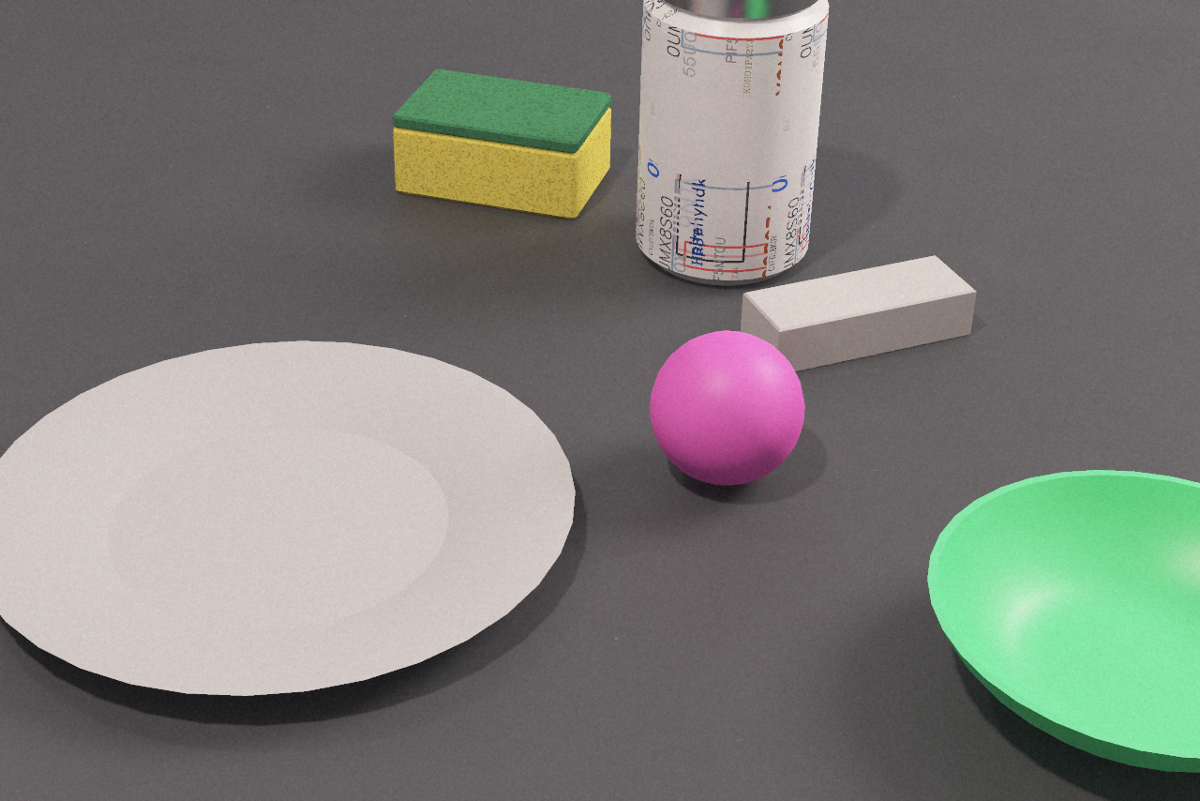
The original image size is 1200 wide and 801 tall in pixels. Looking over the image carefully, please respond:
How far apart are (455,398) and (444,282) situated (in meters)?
0.11

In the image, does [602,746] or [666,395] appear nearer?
[602,746]

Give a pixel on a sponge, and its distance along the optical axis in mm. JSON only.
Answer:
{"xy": [502, 143], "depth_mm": 883}

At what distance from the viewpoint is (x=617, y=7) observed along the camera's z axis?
3.661 feet

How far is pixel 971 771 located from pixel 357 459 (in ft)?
0.85

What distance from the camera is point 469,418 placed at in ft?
2.40

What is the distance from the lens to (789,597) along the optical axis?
66.4 centimetres

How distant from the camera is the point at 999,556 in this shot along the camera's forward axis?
0.66 meters

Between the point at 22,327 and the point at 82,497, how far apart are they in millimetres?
142

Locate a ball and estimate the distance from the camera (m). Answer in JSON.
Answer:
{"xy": [727, 408], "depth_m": 0.683}

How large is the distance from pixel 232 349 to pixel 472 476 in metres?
0.12

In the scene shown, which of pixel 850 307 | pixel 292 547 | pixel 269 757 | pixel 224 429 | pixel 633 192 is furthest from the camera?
pixel 633 192

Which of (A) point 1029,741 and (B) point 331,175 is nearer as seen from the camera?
(A) point 1029,741

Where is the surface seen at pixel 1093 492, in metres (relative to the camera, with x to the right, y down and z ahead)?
(0.171, 0.032, 0.672)

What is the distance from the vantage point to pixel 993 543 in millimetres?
657

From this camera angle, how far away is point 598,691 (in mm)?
622

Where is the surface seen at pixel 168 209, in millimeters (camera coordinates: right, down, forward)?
(-200, -88, 896)

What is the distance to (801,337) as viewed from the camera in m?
0.78

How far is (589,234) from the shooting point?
883 mm
